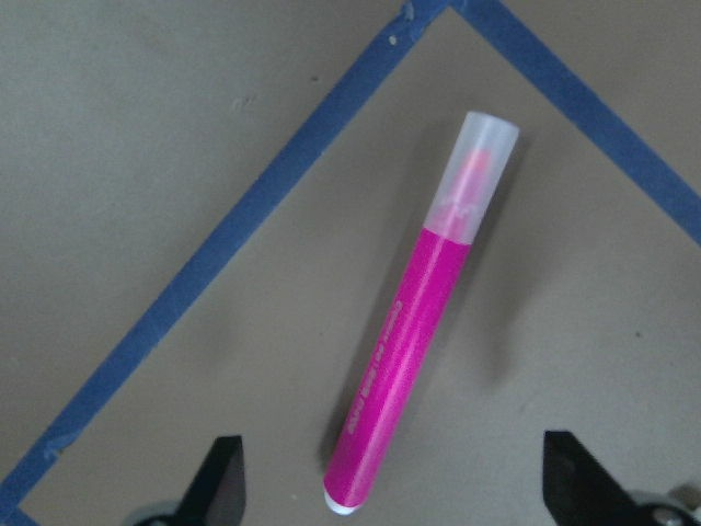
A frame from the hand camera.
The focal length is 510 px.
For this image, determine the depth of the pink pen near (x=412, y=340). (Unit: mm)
153
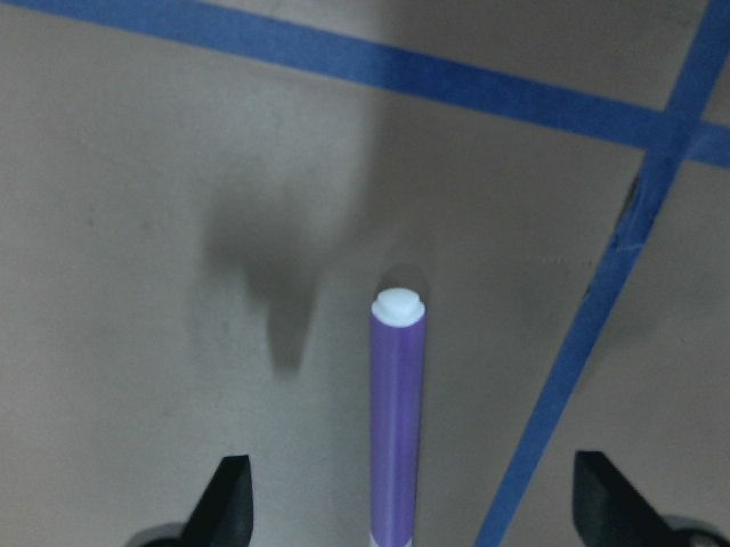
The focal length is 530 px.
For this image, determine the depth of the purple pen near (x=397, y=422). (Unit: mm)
168
